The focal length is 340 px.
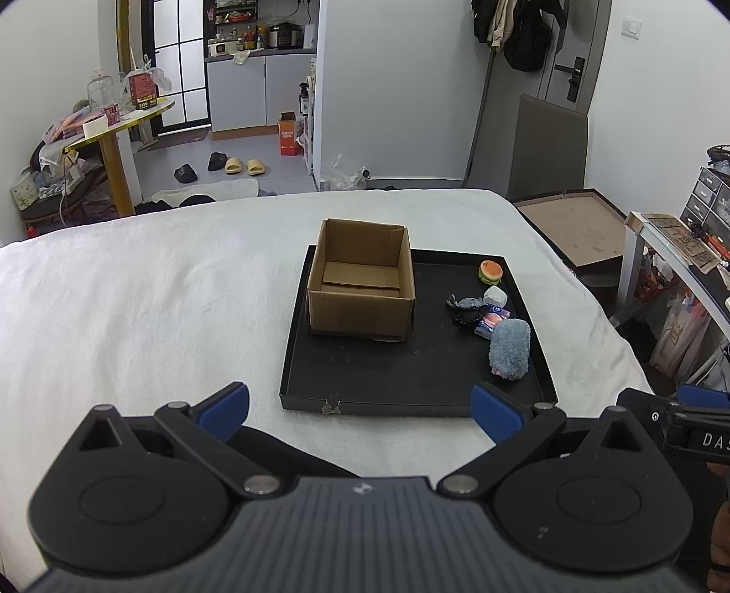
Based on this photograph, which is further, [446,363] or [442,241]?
[442,241]

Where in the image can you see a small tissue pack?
(492,319)

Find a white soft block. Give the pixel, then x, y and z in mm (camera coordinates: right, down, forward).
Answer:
[495, 296], at (238, -15, 572)

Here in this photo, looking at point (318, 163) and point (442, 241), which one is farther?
point (318, 163)

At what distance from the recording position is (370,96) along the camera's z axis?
1.44 meters

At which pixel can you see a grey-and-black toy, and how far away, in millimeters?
(466, 308), 540 millimeters

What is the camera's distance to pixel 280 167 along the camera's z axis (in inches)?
76.58

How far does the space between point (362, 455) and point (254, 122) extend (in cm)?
267.7

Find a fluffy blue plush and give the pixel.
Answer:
(510,349)

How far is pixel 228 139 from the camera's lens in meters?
2.31

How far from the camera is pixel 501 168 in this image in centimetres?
152.9

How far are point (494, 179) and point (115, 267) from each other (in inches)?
66.69

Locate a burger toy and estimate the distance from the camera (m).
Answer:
[491, 271], 0.614 m

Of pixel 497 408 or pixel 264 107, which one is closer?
pixel 497 408

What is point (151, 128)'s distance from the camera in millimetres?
2375

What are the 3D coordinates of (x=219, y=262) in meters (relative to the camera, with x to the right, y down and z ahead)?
(-0.285, -0.086, 0.639)

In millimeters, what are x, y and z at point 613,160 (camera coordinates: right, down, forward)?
(873, -500, 855)

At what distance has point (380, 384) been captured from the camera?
46.0 cm

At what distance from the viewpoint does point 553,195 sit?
0.92 meters

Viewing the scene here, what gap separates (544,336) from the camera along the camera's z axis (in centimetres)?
53.7

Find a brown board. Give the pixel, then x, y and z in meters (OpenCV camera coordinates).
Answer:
[569, 227], at (0.603, -0.224, 0.835)

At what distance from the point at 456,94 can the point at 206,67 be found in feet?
6.11

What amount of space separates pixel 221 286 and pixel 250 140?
7.148ft
